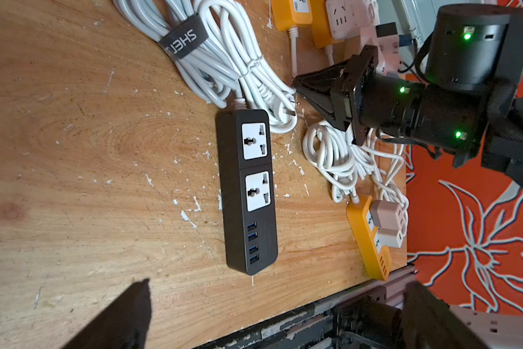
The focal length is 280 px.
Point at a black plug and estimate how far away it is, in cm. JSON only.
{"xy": [241, 126], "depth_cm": 28.5}
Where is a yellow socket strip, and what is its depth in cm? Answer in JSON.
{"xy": [376, 258], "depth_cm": 49.2}
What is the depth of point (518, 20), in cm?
21.2
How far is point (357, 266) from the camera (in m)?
0.496
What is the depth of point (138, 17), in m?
0.229
